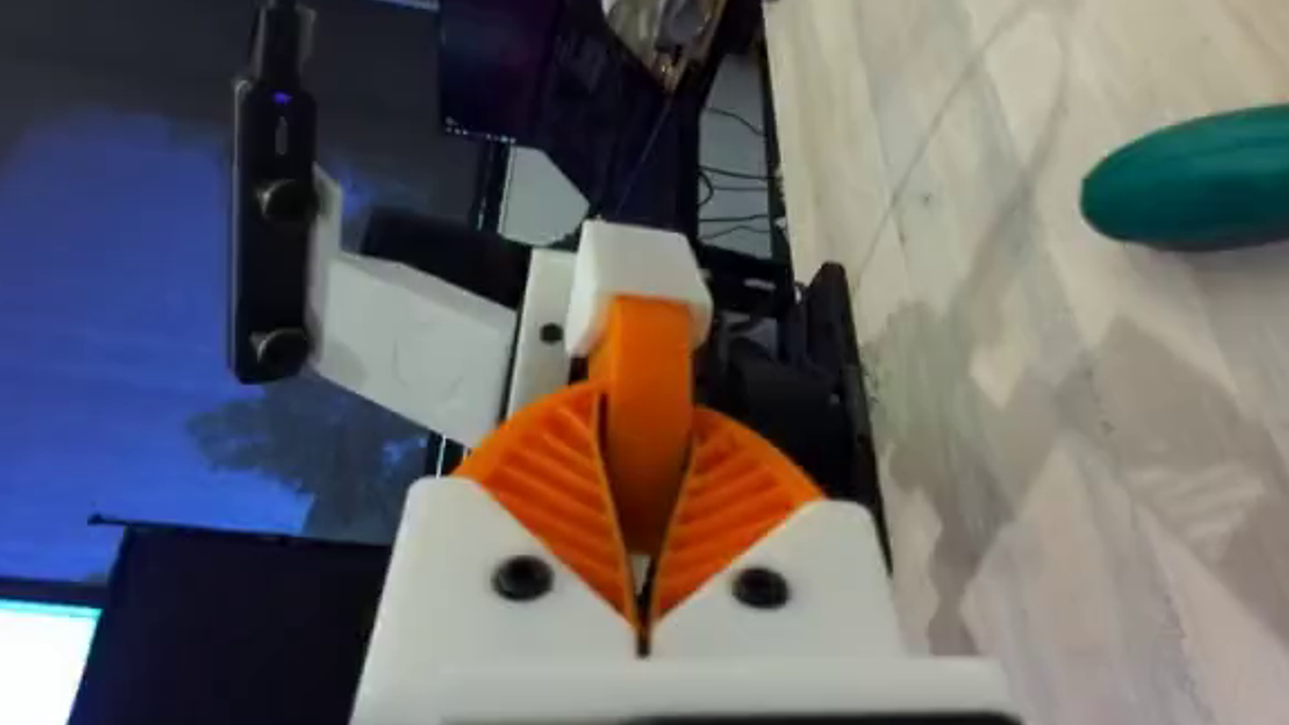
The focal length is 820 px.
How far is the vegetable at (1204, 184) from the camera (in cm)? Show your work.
Actual size ~ 3.6 cm
Edge pixels: (1196, 118), (1212, 249)
Size in pixels = sqrt((1212 - 1196)**2 + (249 - 118)**2) = 132 px
Depth = focal length * actual size / size in pixels = 820 * 3.6 / 132 = 22.4 cm
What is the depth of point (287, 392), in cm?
236.7
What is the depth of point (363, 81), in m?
2.915
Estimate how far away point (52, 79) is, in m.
2.680
